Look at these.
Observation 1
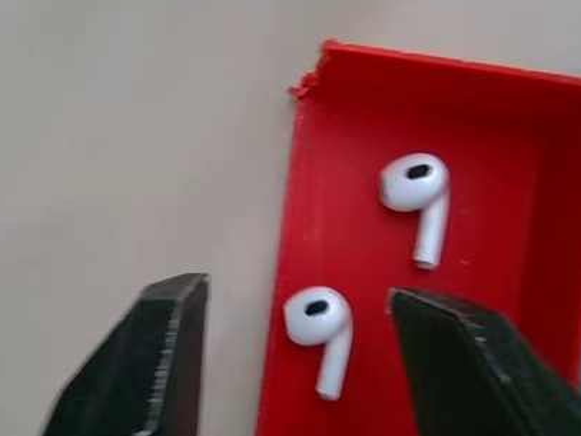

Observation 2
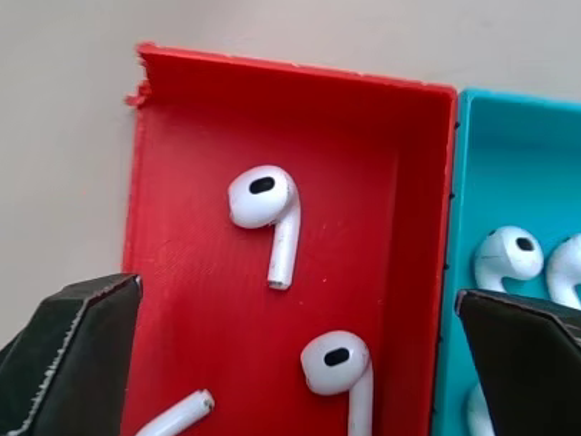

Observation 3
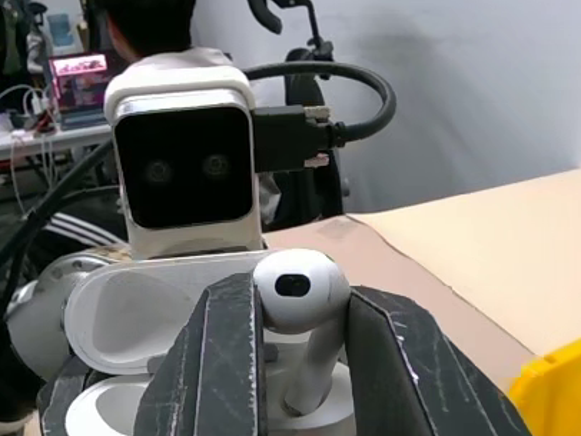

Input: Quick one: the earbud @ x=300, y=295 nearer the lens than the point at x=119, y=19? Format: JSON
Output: {"result": true}
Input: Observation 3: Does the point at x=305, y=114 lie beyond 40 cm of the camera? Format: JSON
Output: {"result": false}
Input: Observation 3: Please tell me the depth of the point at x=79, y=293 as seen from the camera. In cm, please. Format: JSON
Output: {"result_cm": 13.3}
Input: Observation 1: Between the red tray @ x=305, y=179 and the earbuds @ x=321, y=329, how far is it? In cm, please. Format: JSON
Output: {"result_cm": 3.9}
